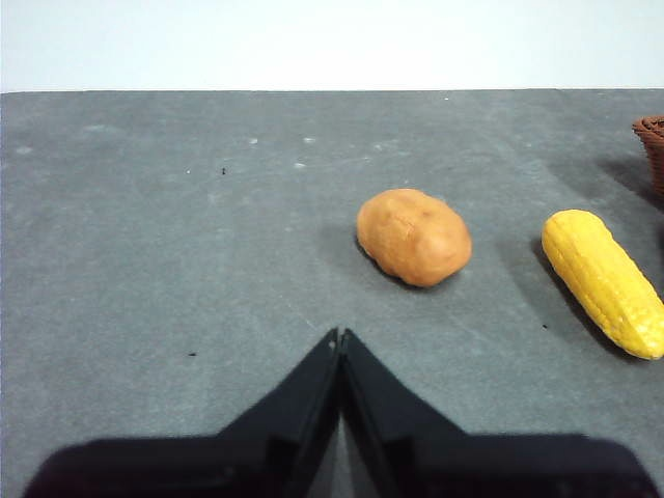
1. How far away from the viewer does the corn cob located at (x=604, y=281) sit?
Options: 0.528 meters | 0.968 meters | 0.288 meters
0.288 meters
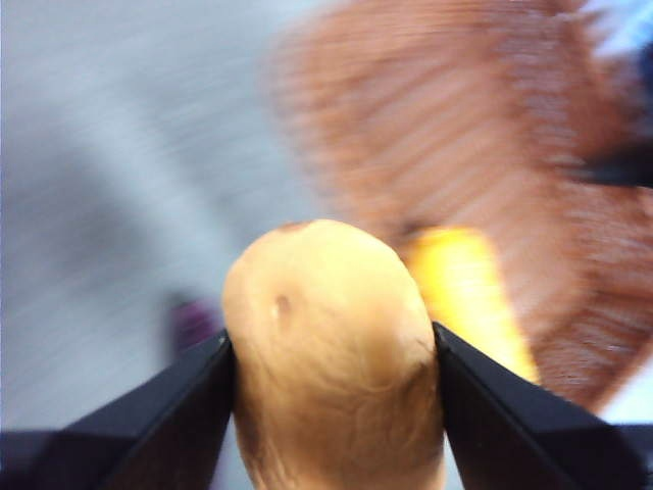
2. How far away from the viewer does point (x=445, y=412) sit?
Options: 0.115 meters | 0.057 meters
0.115 meters
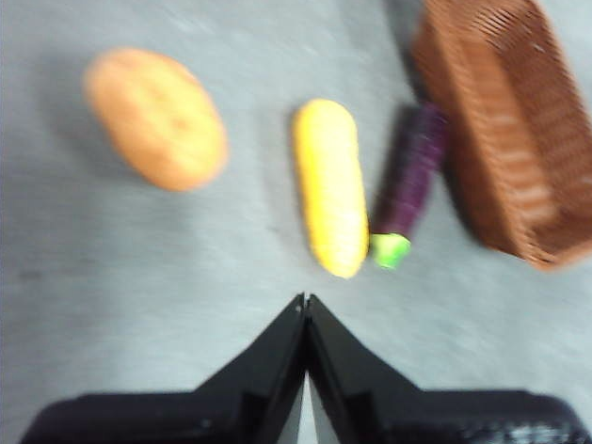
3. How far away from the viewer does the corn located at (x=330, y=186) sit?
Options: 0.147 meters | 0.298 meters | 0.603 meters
0.298 meters
